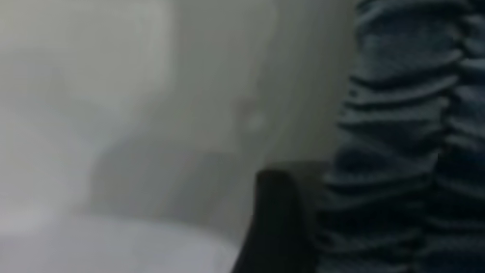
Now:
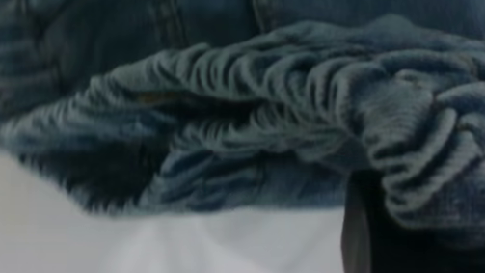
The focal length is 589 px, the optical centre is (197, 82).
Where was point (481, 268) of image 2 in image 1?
on the gripper
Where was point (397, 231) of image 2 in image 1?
on the gripper
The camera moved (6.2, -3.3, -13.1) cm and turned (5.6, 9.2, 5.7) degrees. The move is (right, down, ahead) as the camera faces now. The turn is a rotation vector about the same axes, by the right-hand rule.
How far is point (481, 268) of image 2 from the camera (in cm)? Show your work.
In image 1: it moves with the camera, so can't triangulate
Estimated depth ~ 10.1 cm
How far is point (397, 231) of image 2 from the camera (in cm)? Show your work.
In image 1: it moves with the camera, so can't triangulate
Estimated depth ~ 10.1 cm
